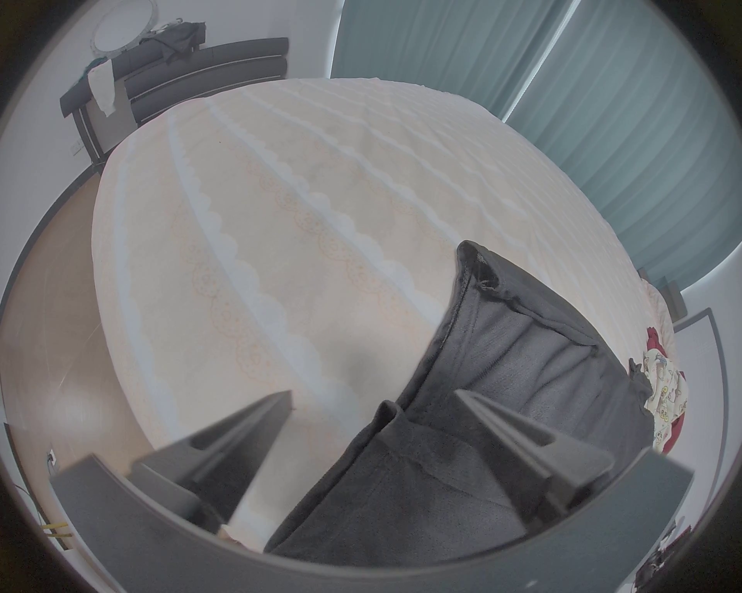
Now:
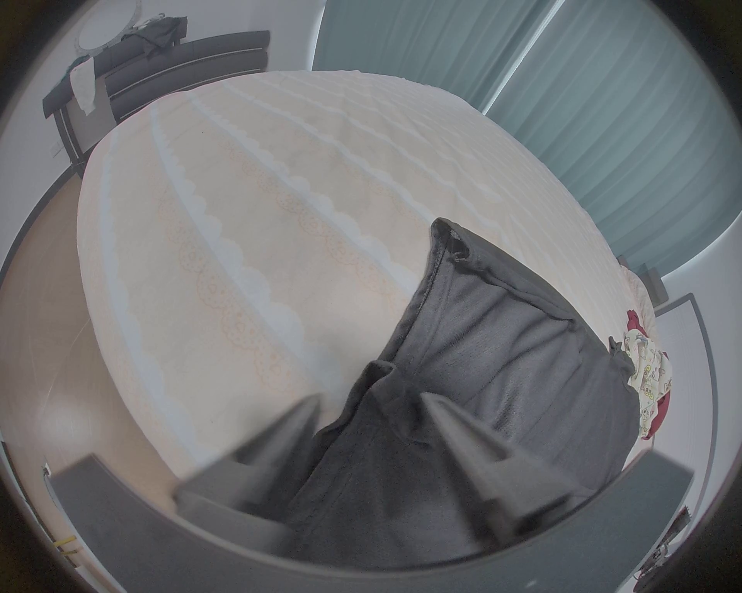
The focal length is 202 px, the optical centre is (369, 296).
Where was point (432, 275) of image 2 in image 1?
[457, 304]
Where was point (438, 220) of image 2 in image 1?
[465, 243]
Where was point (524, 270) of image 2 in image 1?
[551, 296]
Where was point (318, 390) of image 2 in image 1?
[334, 428]
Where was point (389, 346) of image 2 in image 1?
[410, 386]
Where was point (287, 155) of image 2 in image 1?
[306, 169]
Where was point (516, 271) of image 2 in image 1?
[543, 297]
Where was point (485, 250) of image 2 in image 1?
[513, 277]
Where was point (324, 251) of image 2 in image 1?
[345, 277]
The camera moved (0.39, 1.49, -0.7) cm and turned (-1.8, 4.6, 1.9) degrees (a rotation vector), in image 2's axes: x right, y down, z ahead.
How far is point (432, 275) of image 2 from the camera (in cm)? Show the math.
In image 1: (457, 304)
Lens distortion: small
Without the rotation = (457, 304) rotated by (1.8, -4.6, -1.9) degrees = (438, 295)
Disparity in y = 295 - 275 = 20 px
Pixels from centre = 295 - 296 = -1 px
Depth = (focal length * move down - pixels from centre * move ahead) / disparity = (202 * 1.49 - (-1) * (-0.7)) / 20 = (300.98 - 0.7) / 20 = 300.28 / 20 = 15.0 cm
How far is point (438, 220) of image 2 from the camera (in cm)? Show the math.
In image 1: (465, 243)
Lens distortion: too large to triangulate
Depth ≈ 15.8 cm
